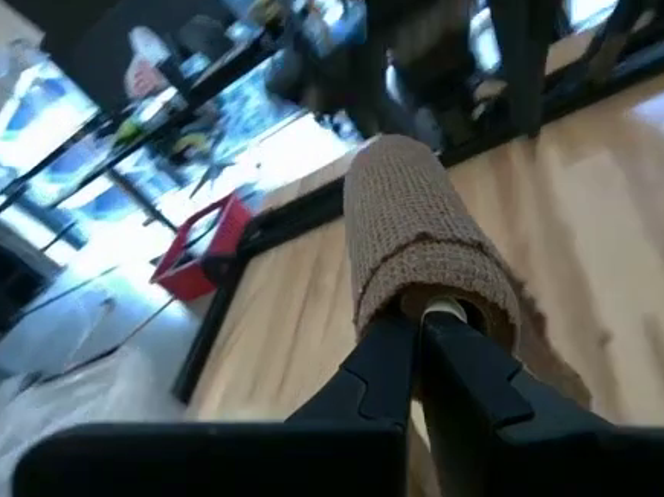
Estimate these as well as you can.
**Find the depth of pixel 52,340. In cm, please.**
367.8 cm

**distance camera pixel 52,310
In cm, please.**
420.2 cm

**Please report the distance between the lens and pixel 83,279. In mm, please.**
4358 mm

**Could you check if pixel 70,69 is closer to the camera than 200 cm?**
No

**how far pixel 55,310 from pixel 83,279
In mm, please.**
331 mm

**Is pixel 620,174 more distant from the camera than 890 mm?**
No

